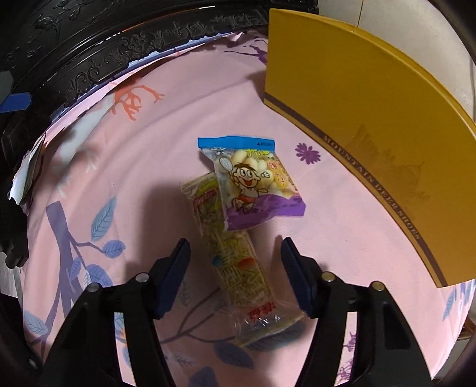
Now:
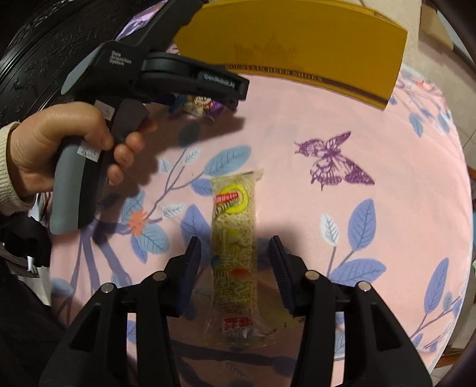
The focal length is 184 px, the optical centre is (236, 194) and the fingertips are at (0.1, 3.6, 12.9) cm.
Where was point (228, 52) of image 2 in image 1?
[344, 126]
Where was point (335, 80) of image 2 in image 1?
[428, 246]
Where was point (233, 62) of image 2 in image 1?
[340, 143]
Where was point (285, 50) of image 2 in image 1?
[417, 189]
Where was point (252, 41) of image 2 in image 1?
[389, 146]
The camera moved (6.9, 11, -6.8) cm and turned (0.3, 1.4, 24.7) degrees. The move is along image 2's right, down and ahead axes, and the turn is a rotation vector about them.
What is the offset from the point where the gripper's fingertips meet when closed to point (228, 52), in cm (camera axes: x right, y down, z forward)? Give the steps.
In image 1: (344, 126)
Lens distortion: too large to triangulate
Depth ≈ 20.2 cm
Right of the camera ≈ -1.1 cm
Down from the camera ≈ -20.2 cm
From the fingertips = (right, down, depth) - fingertips = (-1.1, -20.2, 20.2) - (0.1, 3.6, 12.9) = (-1.2, -23.8, 7.3) cm
Between the fingers? no
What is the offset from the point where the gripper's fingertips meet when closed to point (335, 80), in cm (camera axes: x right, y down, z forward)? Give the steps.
In image 1: (428, 246)
Lens distortion: too large to triangulate
Depth ≈ 16.8 cm
Right of the camera ≈ 12.2 cm
Down from the camera ≈ -14.0 cm
From the fingertips = (right, down, depth) - fingertips = (12.2, -14.0, 16.8) - (0.1, 3.6, 12.9) = (12.1, -17.6, 3.9) cm
Between the fingers? no
